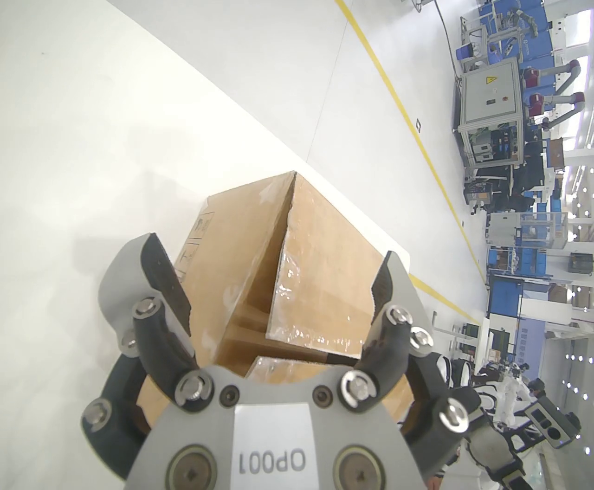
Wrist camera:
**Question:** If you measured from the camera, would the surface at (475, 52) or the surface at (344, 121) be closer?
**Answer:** The surface at (344, 121)

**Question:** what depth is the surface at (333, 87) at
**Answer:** 1.42 m

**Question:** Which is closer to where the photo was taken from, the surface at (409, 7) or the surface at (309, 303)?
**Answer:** The surface at (309, 303)

